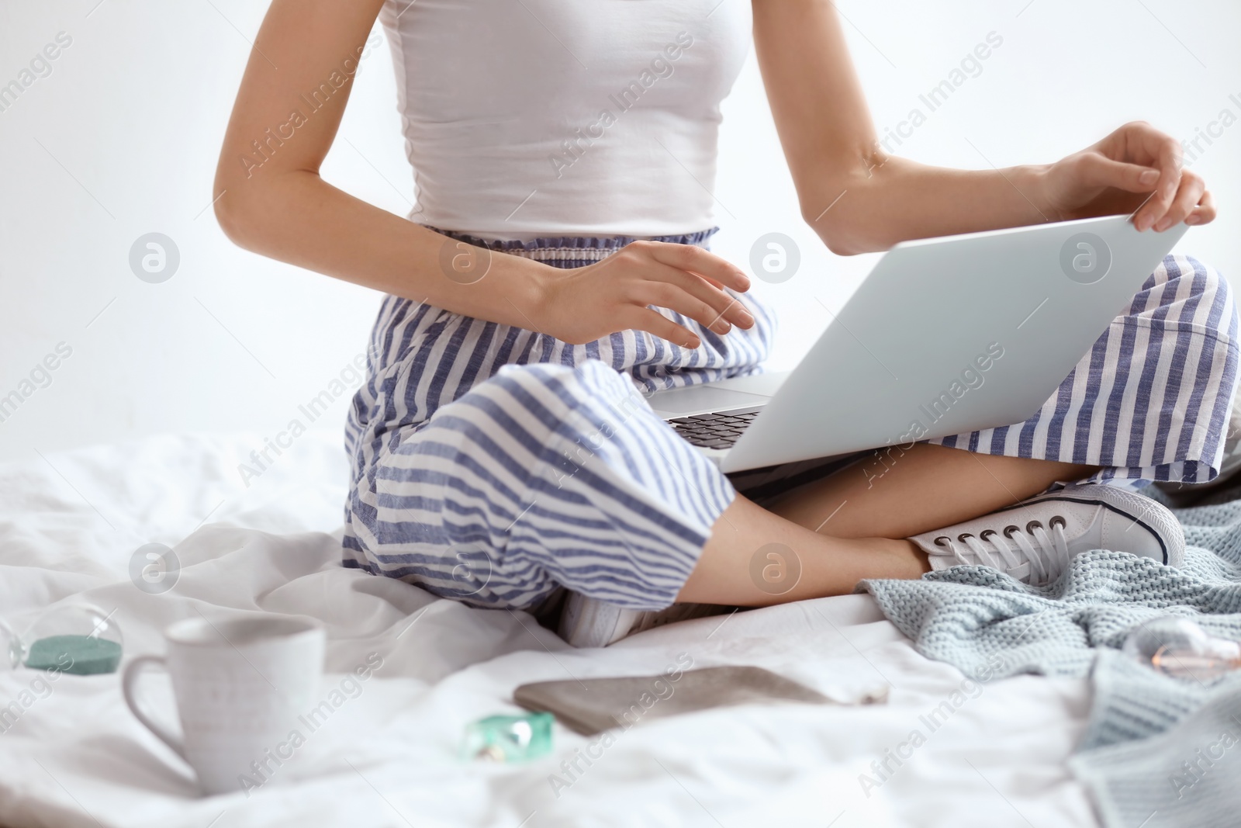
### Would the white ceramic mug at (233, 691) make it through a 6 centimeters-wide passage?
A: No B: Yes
A

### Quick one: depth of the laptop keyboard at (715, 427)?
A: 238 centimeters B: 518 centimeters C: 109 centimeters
C

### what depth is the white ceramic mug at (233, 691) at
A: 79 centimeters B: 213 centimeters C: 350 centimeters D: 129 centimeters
A

